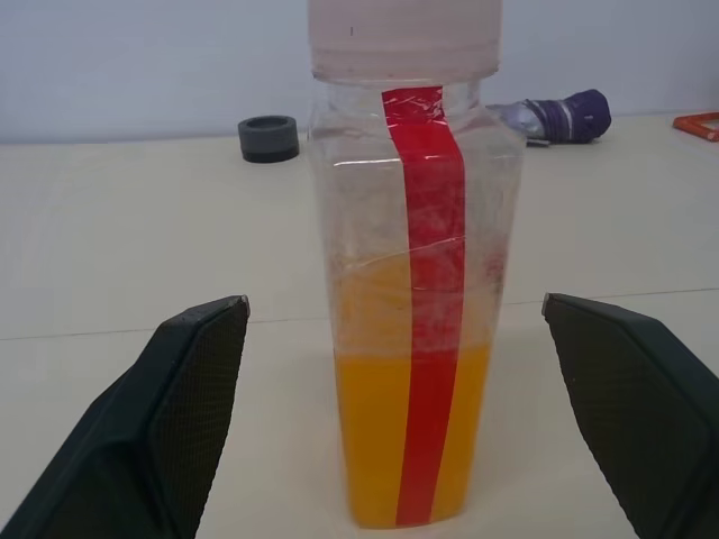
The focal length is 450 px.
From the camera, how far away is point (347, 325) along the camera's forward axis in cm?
11.7

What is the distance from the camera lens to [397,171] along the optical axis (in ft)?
0.325

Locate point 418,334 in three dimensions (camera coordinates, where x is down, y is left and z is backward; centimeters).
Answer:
(1.6, -1.5, -11.6)

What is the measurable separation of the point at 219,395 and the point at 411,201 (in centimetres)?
5.8

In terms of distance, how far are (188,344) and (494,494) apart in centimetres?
14.0

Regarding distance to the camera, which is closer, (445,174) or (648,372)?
(648,372)

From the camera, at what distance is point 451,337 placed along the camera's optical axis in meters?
0.119

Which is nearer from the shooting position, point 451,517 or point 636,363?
point 636,363

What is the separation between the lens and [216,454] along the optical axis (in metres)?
0.079

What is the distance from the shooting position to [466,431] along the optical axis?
0.145 metres

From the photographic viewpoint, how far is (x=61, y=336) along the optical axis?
0.841 ft

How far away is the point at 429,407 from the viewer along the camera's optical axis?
5.06 inches

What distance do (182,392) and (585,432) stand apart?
0.075 m

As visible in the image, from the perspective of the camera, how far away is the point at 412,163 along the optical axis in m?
0.100

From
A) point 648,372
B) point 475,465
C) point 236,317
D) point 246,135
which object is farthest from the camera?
point 246,135

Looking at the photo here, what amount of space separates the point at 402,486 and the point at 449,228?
9.1cm

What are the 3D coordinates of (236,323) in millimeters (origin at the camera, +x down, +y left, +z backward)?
(11, 26, -94)

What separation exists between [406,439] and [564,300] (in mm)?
67

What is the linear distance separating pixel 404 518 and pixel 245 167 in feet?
1.374

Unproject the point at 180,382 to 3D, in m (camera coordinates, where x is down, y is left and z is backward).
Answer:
(0.017, 0.027, -0.065)

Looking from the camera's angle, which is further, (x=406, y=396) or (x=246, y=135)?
(x=246, y=135)

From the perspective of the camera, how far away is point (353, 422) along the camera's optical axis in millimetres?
133

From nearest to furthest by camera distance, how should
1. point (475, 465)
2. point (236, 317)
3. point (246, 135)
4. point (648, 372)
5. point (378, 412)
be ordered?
point (648, 372) < point (236, 317) < point (378, 412) < point (475, 465) < point (246, 135)
